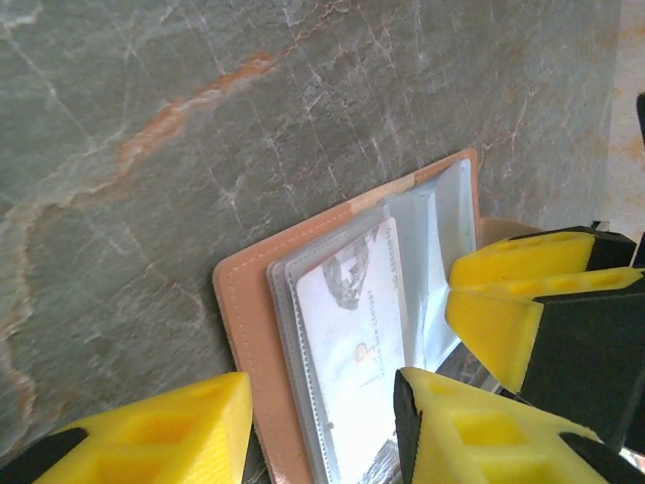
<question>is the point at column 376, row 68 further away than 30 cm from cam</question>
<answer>No.</answer>
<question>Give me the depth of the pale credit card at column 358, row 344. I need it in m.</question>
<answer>0.140 m.</answer>
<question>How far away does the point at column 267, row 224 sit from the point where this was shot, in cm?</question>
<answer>11.9 cm.</answer>
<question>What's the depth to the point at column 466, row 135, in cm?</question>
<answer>20.7 cm.</answer>
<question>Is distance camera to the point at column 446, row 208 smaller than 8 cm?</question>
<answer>No.</answer>
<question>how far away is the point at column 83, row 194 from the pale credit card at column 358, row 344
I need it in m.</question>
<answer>0.097 m.</answer>
